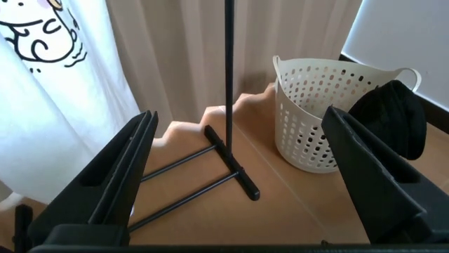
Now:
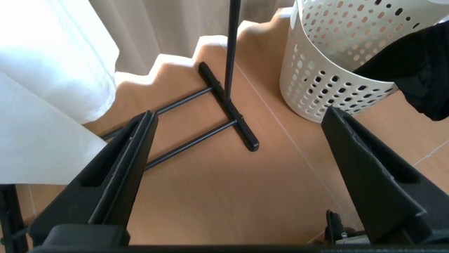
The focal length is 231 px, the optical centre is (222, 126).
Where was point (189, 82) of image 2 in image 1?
[196, 143]
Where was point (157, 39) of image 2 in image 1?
[171, 109]
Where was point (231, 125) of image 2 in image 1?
[234, 176]
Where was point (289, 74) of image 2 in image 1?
[280, 130]
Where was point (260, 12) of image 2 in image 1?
[254, 85]
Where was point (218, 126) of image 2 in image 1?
[222, 178]
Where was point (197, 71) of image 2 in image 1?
[203, 133]
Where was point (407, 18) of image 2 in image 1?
[369, 82]
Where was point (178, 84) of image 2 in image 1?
[187, 144]
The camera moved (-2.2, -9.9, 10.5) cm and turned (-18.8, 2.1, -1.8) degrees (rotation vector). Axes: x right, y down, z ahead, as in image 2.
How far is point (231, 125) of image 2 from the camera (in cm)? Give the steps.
Same point in image 1: (234, 176)
Lens distortion: small
Corrected for the turn = (234, 176) rotated by (18.8, -2.1, 1.8) degrees = (225, 100)
Disparity in y = 100 − 125 = -25 px
Pixels from centre = 100 − 126 = -26 px
Depth = (focal length × move down − pixels from centre × move ahead) ÷ disparity = (231 × (-9.9) − (-26) × 10.5) ÷ (-25) = (-2286.9 − (-273)) ÷ (-25) = -2013.9 ÷ (-25) = 80.6 cm
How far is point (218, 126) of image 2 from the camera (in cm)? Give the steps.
Same point in image 1: (222, 178)
Lens distortion: small
Corrected for the turn = (222, 178) rotated by (18.8, -2.1, 1.8) degrees = (213, 101)
Disparity in y = 101 − 126 = -25 px
Pixels from centre = 101 − 126 = -25 px
Depth = (focal length × move down − pixels from centre × move ahead) ÷ disparity = (231 × (-9.9) − (-25) × 10.5) ÷ (-25) = (-2286.9 − (-262.5)) ÷ (-25) = -2024.4 ÷ (-25) = 81.0 cm
